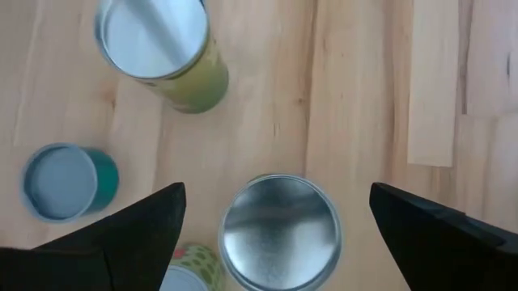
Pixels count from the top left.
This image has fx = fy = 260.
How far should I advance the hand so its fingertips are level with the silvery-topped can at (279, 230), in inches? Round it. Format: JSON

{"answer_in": 1}

